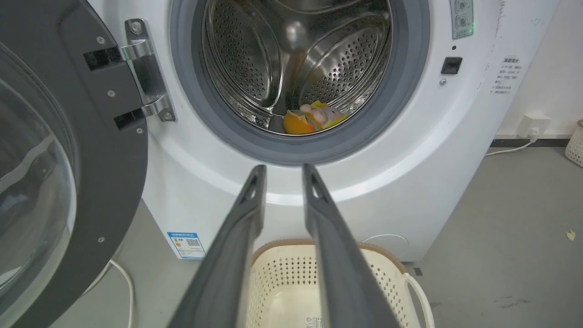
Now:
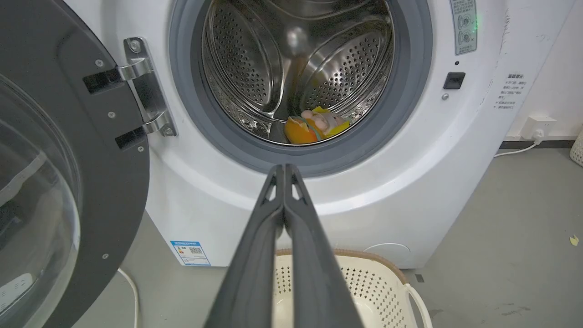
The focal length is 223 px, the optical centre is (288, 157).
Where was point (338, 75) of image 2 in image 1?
[336, 71]
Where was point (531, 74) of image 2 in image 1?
[526, 59]
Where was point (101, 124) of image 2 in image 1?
[101, 102]
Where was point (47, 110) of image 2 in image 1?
[47, 83]
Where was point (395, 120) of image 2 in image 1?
[394, 106]
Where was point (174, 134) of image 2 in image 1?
[173, 119]
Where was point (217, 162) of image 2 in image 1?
[216, 149]
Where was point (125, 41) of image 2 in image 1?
[126, 22]
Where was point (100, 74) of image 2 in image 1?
[101, 51]
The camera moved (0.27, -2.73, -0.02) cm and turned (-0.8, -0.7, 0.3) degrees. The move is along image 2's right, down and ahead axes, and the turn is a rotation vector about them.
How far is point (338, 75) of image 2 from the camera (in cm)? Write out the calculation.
In image 1: (336, 71)
Lens distortion: small
Corrected for the turn = (336, 71) rotated by (0.8, 0.7, -0.3) degrees = (339, 67)
Shift in y = 67 - 75 = -8 px, too small to triangulate
Estimated depth ~ 66.0 cm
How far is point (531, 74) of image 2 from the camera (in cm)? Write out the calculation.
In image 1: (526, 59)
Lens distortion: too large to triangulate
Estimated depth ~ 25.6 cm
